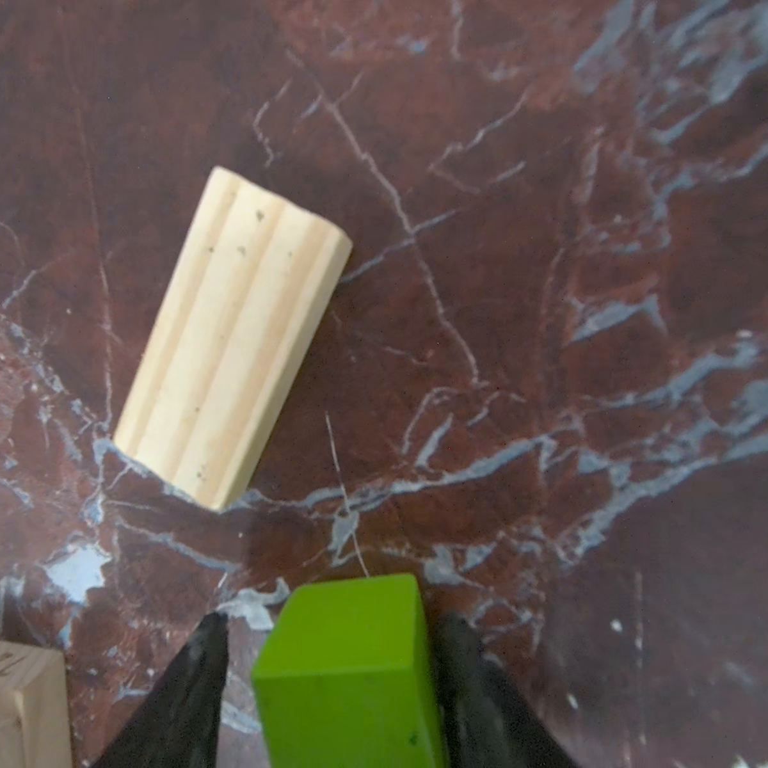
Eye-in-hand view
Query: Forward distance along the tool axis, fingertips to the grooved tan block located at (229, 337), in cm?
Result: 2.1 cm along the approach axis.
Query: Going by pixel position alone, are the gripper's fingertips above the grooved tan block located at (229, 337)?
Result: No.
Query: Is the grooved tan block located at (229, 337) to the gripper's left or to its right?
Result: I'd say left.
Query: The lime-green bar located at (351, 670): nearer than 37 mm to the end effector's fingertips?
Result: Yes
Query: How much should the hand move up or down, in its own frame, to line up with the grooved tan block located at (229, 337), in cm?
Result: Move the gripper 5.6 cm up.
